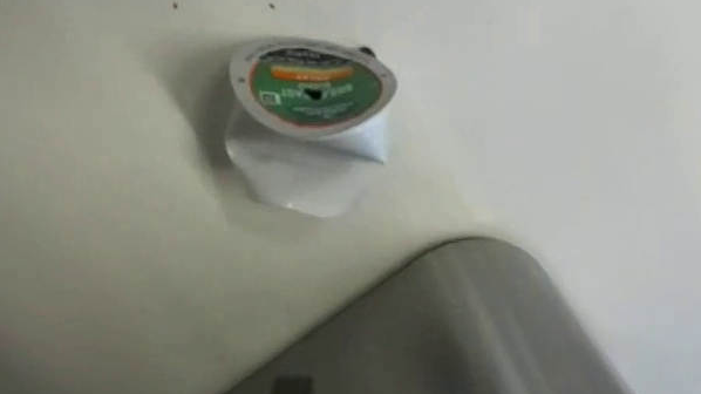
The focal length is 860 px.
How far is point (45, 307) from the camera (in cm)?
30.9
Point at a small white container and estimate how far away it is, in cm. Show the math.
Position in the image: (313, 88)
Opposite edges: (295, 208), (317, 41)
Apparent span = √((317 − 295)² + (208 − 41)²) = 168 px
True span ≈ 5.4 cm
Distance from the camera = focal length × true span / apparent span = 860 × 5.4 / 168 = 27.6 cm
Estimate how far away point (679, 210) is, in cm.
33.5
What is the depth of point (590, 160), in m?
0.317
